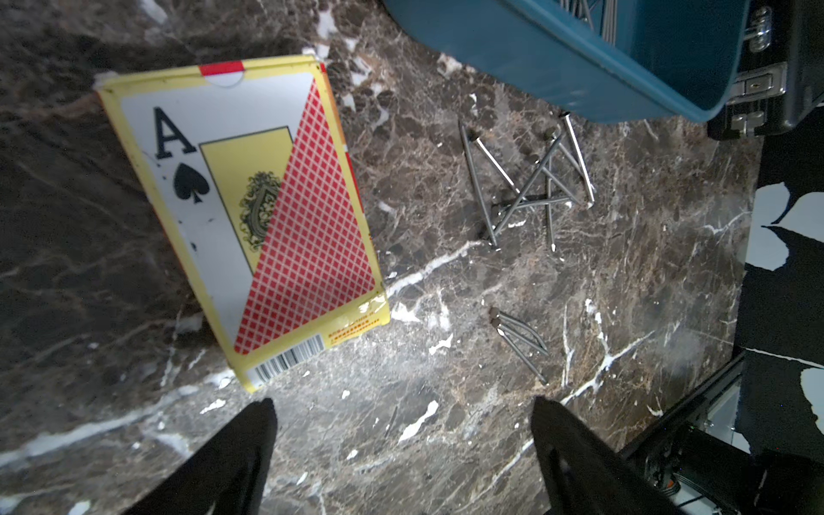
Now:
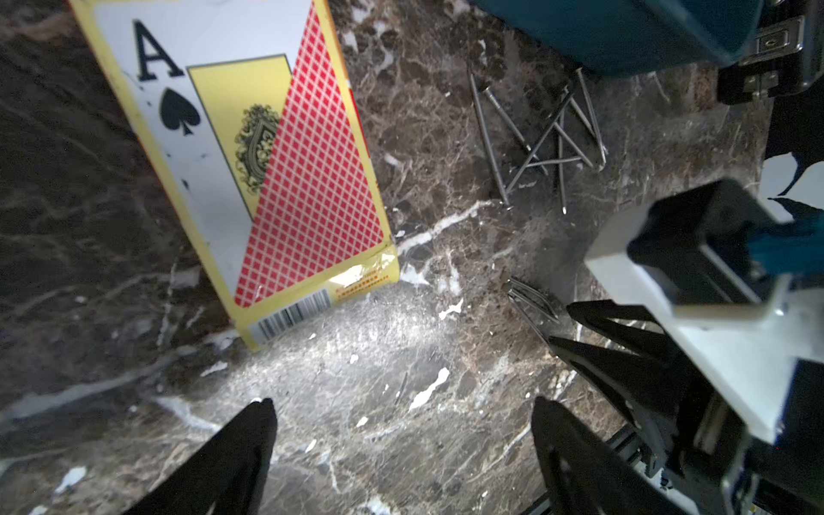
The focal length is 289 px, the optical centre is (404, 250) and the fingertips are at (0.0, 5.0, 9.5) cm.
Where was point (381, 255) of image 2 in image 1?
[372, 301]
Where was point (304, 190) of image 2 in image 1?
[302, 245]
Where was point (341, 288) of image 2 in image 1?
[334, 333]
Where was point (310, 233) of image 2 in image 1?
[306, 283]
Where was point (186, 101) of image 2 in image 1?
[197, 173]
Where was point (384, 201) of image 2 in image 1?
[377, 246]
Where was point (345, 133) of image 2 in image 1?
[340, 192]
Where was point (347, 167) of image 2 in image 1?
[342, 222]
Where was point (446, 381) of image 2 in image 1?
[435, 413]
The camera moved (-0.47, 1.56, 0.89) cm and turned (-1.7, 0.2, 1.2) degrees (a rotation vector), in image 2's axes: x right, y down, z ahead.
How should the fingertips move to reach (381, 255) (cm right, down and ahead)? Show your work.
Match in image 1: (372, 301)
Lens distortion: small, but non-square pixels can throw off triangulation
Estimated depth ≈ 11.9 cm
Right of the camera = (x − centre x) × depth / focal length = (381 − 404) × 11.9 / 289 = -0.9 cm
Down from the camera = (y − centre y) × depth / focal length = (255 − 250) × 11.9 / 289 = 0.2 cm
Offset = (right, down, depth) − fingertips = (-0.9, 0.2, 11.9) − (0.0, 5.0, 9.5) = (-0.9, -4.8, 2.4) cm
Between the fingers? no
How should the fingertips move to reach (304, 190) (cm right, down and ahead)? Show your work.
Match in image 1: (302, 245)
Lens distortion: small, but non-square pixels can throw off triangulation
Estimated depth ≈ 10.3 cm
Right of the camera ≈ -3.5 cm
Down from the camera ≈ -2.0 cm
Offset = (right, down, depth) − fingertips = (-3.5, -2.0, 10.3) − (0.0, 5.0, 9.5) = (-3.5, -7.0, 0.8) cm
Between the fingers? no
